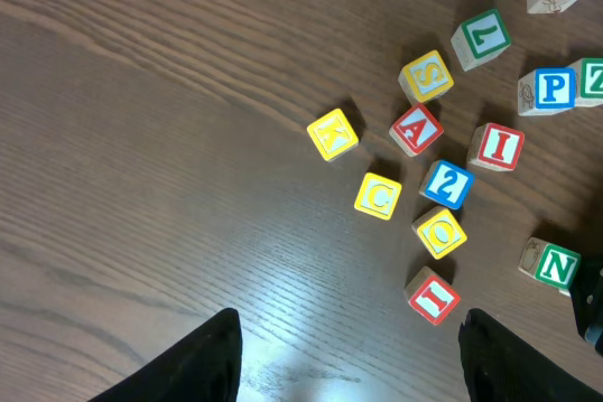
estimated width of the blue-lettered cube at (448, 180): 1.3 inches.
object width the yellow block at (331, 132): 1.2 inches.
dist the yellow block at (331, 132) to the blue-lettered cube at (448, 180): 3.8 inches.
